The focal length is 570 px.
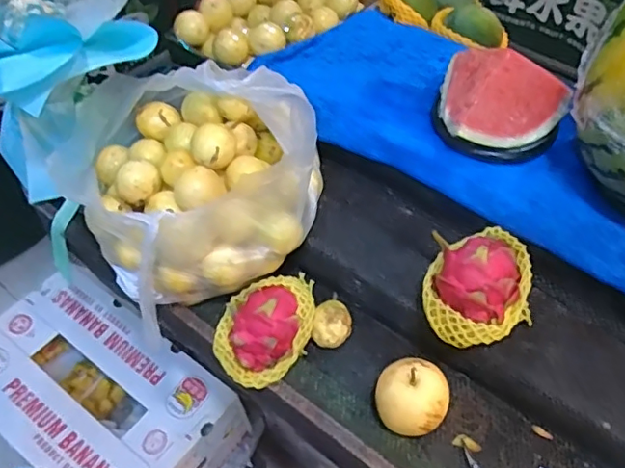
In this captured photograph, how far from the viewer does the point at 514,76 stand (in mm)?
627

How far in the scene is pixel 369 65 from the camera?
77.7 centimetres

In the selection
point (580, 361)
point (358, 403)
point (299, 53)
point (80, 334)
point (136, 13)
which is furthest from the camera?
point (136, 13)

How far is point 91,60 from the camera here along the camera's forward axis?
63.6cm

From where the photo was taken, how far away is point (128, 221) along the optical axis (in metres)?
0.56

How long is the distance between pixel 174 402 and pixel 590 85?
2.926ft

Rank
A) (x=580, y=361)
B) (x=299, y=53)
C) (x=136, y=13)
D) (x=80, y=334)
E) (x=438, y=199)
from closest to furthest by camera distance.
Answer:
(x=580, y=361) → (x=438, y=199) → (x=299, y=53) → (x=80, y=334) → (x=136, y=13)

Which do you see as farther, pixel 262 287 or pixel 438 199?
pixel 438 199

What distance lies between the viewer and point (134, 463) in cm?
101.7

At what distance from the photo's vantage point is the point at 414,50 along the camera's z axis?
0.80 m

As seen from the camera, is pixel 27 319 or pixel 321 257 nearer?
pixel 321 257

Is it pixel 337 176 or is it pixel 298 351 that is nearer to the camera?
pixel 298 351

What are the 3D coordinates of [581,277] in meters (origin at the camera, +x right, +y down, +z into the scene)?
(0.311, 0.051, 0.635)

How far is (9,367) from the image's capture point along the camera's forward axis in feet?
3.77

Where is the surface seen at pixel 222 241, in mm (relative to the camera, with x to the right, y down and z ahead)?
(-99, 8, 637)

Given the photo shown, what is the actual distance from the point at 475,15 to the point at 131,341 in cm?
87.6

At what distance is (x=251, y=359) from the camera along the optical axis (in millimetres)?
633

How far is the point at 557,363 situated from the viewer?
0.58 metres

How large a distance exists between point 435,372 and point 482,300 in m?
0.10

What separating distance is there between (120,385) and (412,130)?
31.51 inches

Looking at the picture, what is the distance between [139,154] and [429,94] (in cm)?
37.1

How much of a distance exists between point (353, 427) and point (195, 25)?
1.953ft

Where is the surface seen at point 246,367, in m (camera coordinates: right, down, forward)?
(-0.073, 0.149, 0.637)
